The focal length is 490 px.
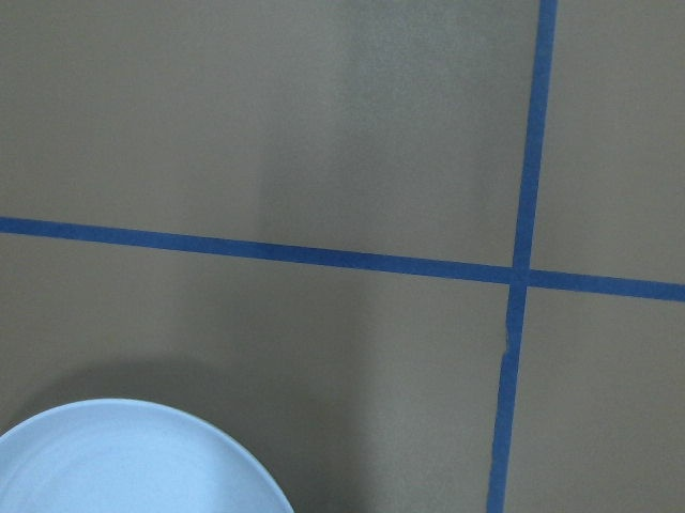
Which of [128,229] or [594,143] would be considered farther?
[128,229]

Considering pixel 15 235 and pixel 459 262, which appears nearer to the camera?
pixel 459 262

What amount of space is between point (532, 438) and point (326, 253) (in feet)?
0.525

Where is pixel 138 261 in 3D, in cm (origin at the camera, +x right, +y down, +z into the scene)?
(-12.5, 0.4, 30.2)

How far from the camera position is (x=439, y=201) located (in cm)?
28.9

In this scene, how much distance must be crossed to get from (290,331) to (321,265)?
4.4 centimetres

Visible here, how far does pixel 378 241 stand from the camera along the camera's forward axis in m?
0.292

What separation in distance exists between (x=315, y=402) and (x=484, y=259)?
0.429ft

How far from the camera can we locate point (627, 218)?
0.922 feet

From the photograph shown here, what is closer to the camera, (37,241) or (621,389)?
(621,389)

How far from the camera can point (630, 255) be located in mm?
281

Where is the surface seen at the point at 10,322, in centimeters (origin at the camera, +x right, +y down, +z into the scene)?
(-20.9, 4.2, 30.9)

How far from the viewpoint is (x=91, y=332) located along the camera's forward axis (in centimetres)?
30.5

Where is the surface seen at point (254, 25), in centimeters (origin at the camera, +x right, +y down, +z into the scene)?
(-5.4, -13.8, 29.7)

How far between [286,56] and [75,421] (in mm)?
246

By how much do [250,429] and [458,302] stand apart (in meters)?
0.145

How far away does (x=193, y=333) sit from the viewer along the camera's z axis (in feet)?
0.984

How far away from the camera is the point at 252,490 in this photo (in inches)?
11.15

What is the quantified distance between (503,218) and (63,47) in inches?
11.33

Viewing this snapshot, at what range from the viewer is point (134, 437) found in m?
0.293

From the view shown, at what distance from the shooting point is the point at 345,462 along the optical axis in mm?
293
